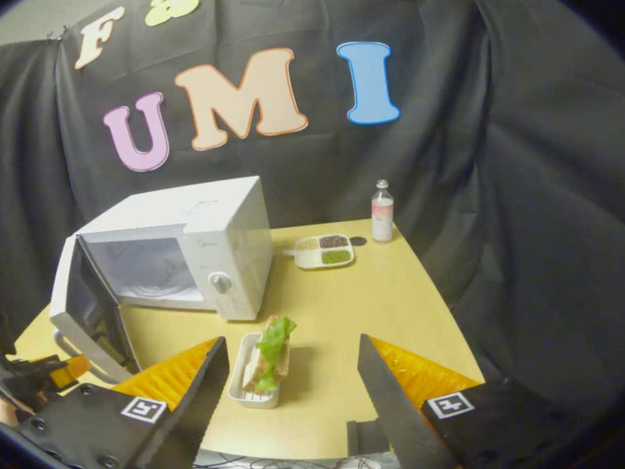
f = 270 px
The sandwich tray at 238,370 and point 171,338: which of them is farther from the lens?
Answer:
point 171,338
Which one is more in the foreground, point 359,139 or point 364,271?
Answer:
point 364,271
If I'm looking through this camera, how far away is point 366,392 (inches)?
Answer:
12.8
